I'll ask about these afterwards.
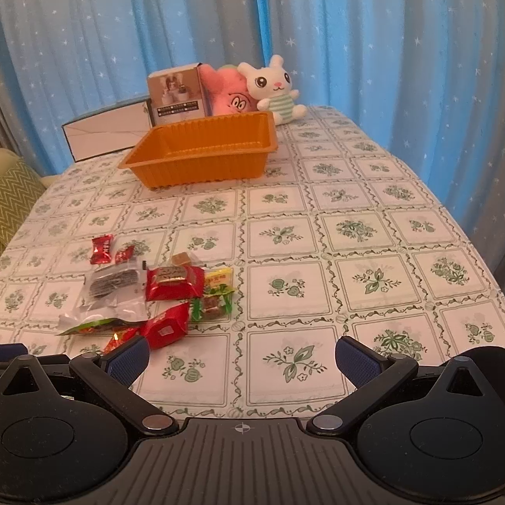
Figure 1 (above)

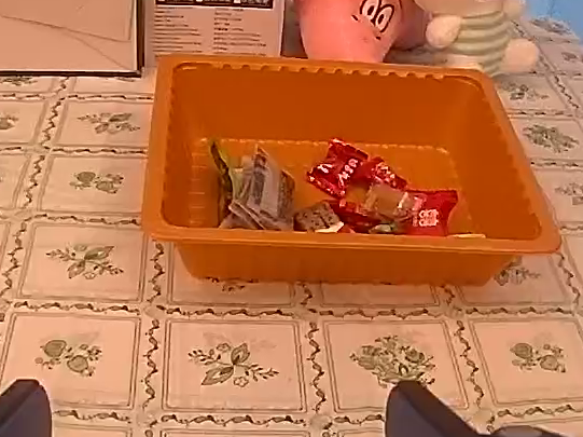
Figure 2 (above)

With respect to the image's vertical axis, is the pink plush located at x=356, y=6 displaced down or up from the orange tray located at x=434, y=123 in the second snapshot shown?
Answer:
Up.
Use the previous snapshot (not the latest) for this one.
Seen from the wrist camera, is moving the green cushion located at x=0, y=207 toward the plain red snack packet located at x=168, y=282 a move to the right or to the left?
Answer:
Right.
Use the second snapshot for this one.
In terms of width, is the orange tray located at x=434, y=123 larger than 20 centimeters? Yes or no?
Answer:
Yes.
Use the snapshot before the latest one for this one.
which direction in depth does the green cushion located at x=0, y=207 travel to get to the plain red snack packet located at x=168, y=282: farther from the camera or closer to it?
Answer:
Closer.
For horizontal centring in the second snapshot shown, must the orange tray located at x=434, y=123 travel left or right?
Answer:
Left.
